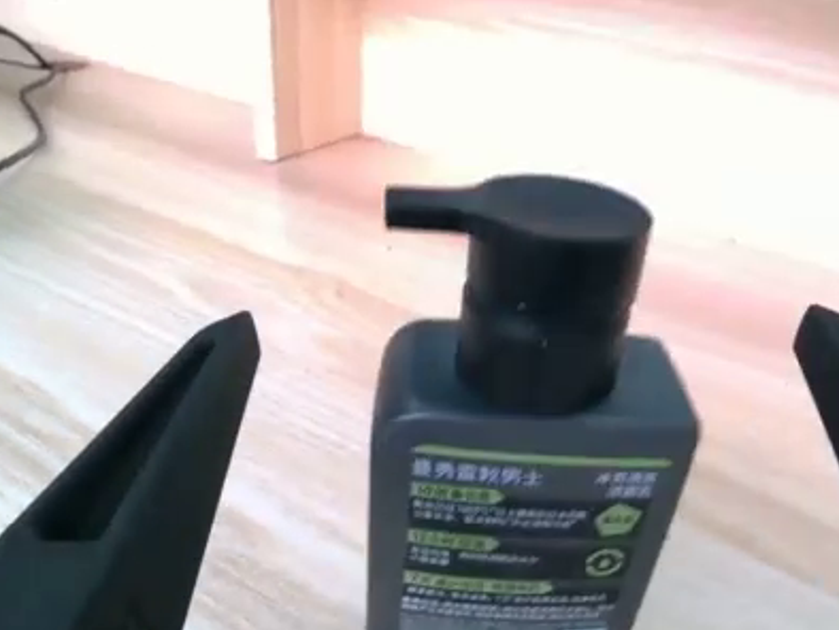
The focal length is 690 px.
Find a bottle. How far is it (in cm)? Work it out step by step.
Position in the image: (533, 439)
Edges: (371, 440), (695, 448)
Span in pixels = √((695 - 371)² + (448 - 440)²) = 324 px
Physical span ≈ 5.8 cm
Distance = focal length × physical span / span in pixels = 690 × 5.8 / 324 = 12.4 cm
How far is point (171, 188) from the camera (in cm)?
45.8
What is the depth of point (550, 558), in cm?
13.8
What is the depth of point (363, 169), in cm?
52.2
